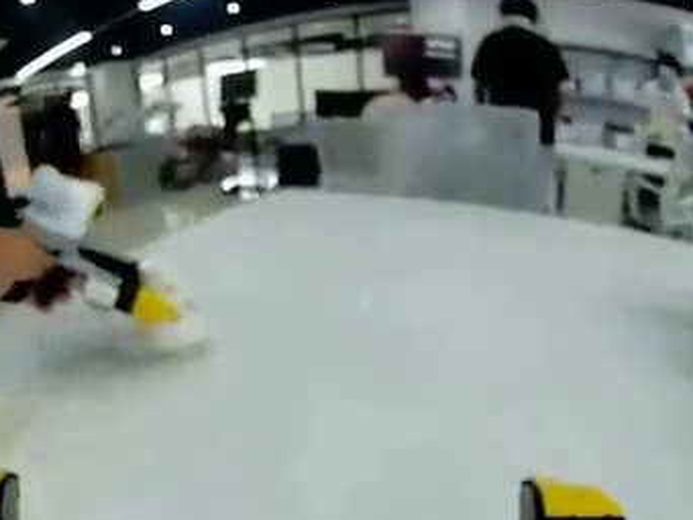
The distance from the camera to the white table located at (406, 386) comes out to 0.395m.
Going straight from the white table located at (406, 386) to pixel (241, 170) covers 5.476m.
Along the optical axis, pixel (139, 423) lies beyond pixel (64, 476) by 0.074m.
